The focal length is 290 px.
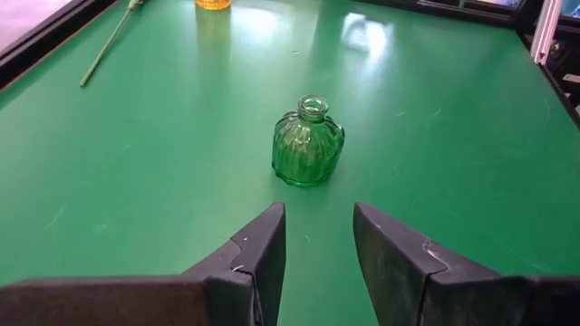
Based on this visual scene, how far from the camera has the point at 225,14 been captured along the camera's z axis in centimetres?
48.9

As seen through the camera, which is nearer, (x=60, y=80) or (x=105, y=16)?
(x=60, y=80)

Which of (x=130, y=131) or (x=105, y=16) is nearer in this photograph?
(x=130, y=131)

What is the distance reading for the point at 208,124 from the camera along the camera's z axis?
1.089ft

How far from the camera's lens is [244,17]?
0.49 meters

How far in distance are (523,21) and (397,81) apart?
14.24 inches

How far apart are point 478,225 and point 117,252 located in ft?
1.08

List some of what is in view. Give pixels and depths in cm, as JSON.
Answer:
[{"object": "green vase", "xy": [308, 141], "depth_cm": 26.1}]

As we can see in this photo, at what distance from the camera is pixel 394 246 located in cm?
7.2

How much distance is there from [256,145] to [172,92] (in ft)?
0.43

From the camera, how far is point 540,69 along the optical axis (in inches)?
19.52

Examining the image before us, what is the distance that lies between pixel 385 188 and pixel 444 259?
0.25 metres

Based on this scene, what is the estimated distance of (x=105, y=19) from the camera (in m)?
0.44

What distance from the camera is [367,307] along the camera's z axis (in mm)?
228

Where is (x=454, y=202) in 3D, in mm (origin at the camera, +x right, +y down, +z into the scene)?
(166, 37, 301)

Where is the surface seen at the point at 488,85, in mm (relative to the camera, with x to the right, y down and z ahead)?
(298, -123, 444)

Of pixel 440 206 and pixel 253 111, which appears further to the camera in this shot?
pixel 253 111

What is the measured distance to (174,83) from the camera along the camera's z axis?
1.209ft
